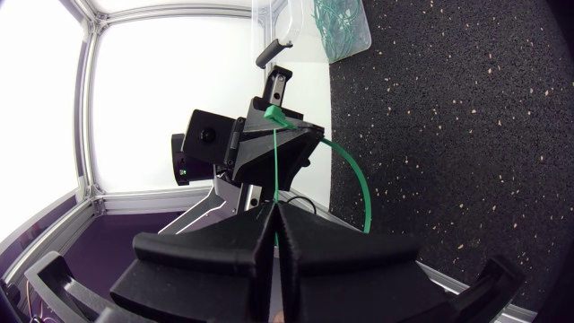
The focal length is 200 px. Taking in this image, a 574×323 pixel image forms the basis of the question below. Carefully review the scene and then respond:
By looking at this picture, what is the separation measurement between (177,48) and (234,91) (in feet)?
0.96

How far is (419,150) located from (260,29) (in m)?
0.38

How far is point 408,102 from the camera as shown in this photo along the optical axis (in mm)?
260

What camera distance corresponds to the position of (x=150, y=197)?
62.8 cm

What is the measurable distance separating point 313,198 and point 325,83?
312 millimetres

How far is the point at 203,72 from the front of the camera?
0.69 metres

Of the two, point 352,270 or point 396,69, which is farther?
point 396,69

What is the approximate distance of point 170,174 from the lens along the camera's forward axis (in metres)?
0.68

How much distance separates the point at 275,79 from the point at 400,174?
245 mm

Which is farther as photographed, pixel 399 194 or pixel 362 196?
pixel 362 196

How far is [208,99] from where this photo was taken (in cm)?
71.0

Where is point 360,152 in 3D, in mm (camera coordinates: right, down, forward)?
(158, 3, 373)

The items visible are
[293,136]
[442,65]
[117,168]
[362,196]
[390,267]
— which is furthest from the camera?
[117,168]

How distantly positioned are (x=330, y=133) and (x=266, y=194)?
32.6 cm

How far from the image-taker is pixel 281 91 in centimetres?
19.2

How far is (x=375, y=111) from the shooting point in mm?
328

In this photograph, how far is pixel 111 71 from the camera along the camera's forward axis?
1.764ft

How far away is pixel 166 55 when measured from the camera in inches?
24.48

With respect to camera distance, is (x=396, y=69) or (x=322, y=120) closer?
(x=396, y=69)

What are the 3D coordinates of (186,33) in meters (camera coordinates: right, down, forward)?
(-0.358, -0.456, 0.637)

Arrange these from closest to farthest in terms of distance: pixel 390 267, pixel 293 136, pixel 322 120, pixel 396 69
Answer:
pixel 390 267 < pixel 293 136 < pixel 396 69 < pixel 322 120

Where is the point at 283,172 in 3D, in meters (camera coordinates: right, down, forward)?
(0.004, 0.017, 0.160)

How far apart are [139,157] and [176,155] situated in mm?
559
